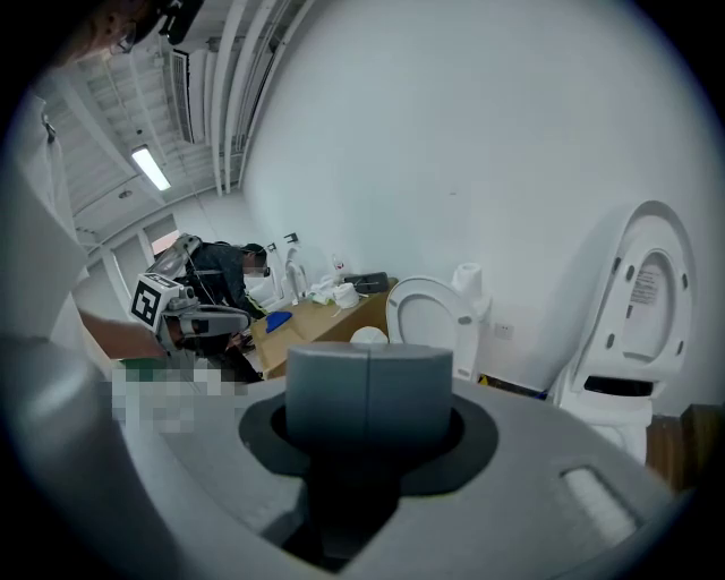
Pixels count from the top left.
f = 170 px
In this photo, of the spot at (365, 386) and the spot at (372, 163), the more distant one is the spot at (372, 163).
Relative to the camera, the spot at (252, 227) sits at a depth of 3372 millimeters.
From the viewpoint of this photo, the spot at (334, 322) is 776 millimeters away.
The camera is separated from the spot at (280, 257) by 2580 millimeters.
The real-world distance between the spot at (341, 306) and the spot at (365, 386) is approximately 832 millimeters.
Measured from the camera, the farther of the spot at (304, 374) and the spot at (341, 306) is the spot at (341, 306).
